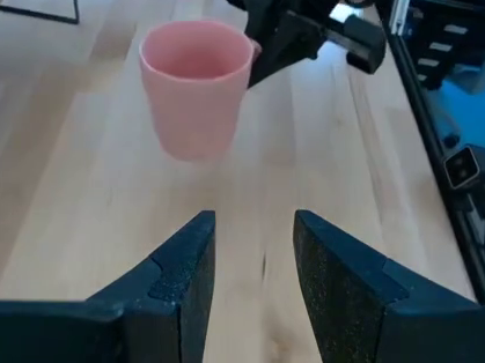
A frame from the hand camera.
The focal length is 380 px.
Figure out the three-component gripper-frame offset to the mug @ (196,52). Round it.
left 1 inch / up 1 inch / forward 10 inches
